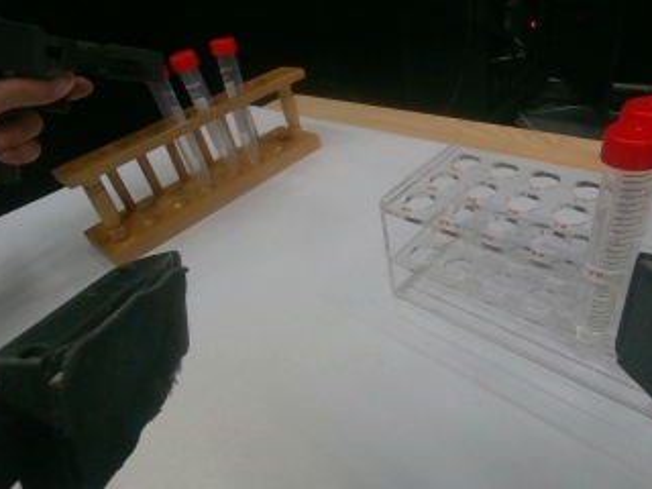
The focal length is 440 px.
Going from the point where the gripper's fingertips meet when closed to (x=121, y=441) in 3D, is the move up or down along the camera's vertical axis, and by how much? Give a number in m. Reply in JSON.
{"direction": "down", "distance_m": 0.024}

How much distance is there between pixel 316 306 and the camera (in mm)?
294

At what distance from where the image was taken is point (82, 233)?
1.451 ft

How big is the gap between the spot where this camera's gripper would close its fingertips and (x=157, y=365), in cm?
5.8

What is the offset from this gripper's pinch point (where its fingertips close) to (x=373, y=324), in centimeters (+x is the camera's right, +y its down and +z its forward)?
(1.3, 4.3, 15.9)

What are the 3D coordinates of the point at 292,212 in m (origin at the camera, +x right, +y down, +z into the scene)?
(-0.029, -0.028, 0.393)

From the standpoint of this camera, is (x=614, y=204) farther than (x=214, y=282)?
No

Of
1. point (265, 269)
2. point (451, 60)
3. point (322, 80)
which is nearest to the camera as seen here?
point (265, 269)

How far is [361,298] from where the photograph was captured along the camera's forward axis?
0.290 metres

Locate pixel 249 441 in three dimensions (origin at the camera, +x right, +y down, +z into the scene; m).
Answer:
(-0.038, 0.100, 0.228)

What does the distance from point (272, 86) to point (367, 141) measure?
11.5cm

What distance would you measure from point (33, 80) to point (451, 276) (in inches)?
11.80

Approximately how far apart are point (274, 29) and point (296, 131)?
1.197 metres

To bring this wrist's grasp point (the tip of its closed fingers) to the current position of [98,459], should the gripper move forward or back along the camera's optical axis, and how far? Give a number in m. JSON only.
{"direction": "back", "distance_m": 0.046}

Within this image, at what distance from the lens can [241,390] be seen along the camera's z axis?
254 mm

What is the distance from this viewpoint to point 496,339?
24.2cm

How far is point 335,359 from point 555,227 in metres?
0.138

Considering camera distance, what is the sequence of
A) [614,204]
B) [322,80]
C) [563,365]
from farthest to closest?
[322,80]
[563,365]
[614,204]

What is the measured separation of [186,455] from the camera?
0.752 ft

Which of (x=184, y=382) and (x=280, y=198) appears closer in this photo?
(x=184, y=382)

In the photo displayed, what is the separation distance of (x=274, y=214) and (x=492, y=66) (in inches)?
57.97

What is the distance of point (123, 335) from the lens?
2.74 inches

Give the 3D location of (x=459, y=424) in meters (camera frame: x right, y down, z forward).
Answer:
(0.064, 0.087, 0.208)

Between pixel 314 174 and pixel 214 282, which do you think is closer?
pixel 214 282

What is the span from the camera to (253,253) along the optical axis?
14.03 inches

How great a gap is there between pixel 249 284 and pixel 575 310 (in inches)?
8.42

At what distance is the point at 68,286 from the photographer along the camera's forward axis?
37.5 centimetres
